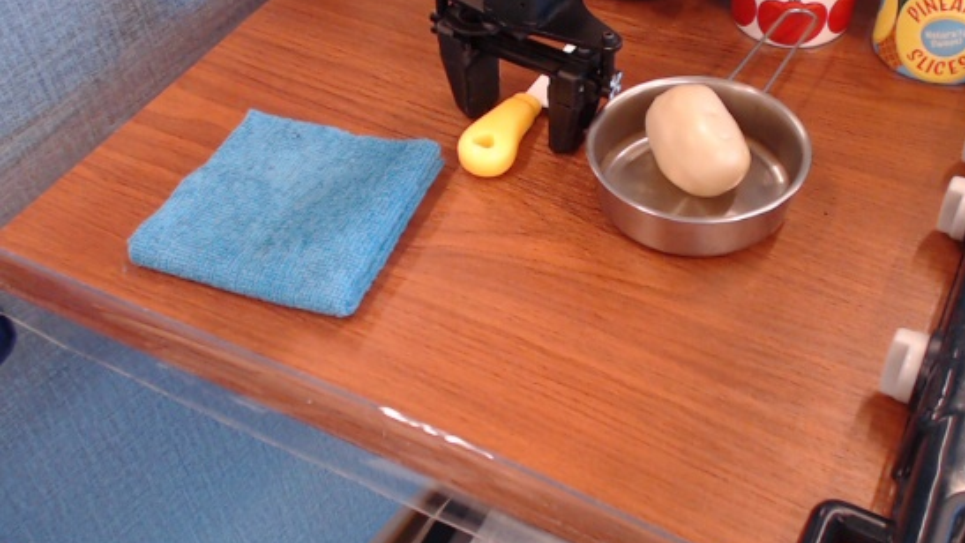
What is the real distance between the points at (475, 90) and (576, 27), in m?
0.07
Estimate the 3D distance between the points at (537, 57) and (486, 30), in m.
0.03
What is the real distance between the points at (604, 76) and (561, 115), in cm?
2.8
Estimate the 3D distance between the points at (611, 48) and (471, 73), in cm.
8.5
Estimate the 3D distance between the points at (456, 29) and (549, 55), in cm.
4.7
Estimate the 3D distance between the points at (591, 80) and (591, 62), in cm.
0.8
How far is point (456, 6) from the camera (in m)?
0.51
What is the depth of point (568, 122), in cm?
49.1
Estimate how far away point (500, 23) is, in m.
0.48
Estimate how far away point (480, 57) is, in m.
0.53
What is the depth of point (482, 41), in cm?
50.4
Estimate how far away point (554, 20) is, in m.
0.48
